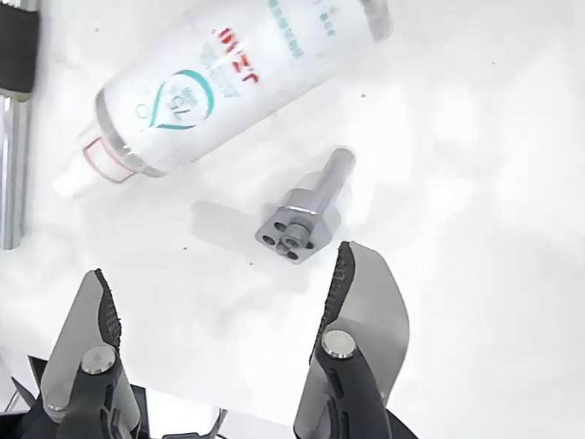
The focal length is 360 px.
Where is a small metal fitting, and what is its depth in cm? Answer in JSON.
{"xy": [304, 210], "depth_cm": 13.5}
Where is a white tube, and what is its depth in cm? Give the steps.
Position in the image: (237, 57)
Endpoints: (182, 22), (262, 120)
Apparent span = sqrt((262 - 182)**2 + (120 - 22)**2) = 127 px
True span ~ 3.7 cm
Distance from the camera = focal length * true span / apparent span = 360 * 3.7 / 127 = 10.5 cm
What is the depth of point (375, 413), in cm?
7.5
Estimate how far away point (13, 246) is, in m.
0.201
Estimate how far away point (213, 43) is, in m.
0.101
